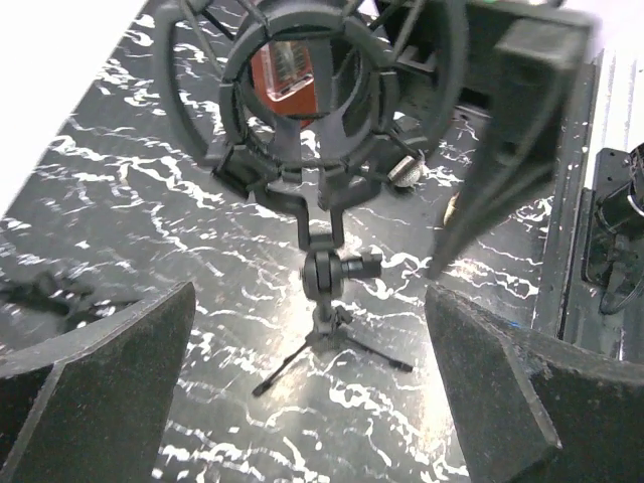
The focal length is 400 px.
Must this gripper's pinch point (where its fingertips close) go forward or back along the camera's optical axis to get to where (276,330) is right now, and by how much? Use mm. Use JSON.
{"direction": "forward", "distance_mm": 324}

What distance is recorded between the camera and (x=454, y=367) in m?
0.121

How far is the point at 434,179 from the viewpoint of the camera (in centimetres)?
53.4

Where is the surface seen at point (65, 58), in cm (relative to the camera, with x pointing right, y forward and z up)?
(-36.3, 56.8, 27.1)

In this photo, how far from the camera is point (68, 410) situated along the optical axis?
0.073 metres

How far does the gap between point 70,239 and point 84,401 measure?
0.528 meters

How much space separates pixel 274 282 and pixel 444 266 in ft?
1.044

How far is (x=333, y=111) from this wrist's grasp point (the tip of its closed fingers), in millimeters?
110

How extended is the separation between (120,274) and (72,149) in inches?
8.55

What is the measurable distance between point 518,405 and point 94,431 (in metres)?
0.090

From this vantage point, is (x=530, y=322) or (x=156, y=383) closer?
(x=156, y=383)

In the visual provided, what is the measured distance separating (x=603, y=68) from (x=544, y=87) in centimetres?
62.9

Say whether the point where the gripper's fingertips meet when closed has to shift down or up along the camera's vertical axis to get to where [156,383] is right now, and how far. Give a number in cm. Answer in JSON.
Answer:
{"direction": "down", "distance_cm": 2.2}

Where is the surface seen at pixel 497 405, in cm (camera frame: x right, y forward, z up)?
(4.3, 9.3, -3.8)

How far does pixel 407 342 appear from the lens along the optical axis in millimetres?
463

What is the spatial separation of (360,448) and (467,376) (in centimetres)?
36.6

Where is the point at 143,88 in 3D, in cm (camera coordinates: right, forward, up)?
(-26.6, 60.6, 24.3)

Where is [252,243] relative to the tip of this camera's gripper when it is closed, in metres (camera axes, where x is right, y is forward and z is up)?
(-0.079, 0.363, 0.020)

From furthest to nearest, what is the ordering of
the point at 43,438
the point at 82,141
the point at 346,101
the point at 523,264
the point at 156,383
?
the point at 82,141 > the point at 523,264 > the point at 346,101 > the point at 156,383 > the point at 43,438

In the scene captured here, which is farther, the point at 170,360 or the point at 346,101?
the point at 346,101

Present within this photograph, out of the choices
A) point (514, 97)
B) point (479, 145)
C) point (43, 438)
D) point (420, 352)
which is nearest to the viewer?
point (43, 438)

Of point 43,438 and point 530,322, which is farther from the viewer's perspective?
point 530,322

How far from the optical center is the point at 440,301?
0.442ft

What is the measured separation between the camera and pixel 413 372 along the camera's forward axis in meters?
0.451

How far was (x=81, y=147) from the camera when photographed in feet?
1.880

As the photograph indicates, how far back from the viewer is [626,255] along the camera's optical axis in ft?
1.575

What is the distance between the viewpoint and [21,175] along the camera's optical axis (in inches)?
21.72
